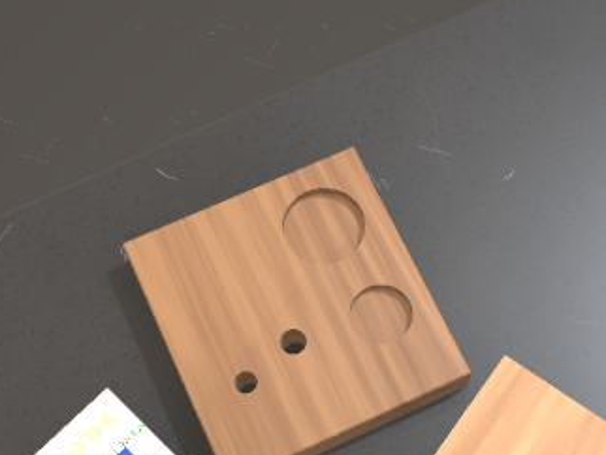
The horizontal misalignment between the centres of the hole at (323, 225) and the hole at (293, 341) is 3.9 cm.
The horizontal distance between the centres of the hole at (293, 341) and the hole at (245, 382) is 1.9 cm.
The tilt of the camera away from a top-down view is 24 deg.
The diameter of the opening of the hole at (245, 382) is 0.7 cm.
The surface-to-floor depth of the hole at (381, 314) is 0.4 cm.
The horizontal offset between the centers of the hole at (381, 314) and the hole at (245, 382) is 4.6 cm.
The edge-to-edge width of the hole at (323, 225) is 2.6 cm.
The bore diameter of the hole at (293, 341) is 0.8 cm.
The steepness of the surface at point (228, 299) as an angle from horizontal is 0 deg.
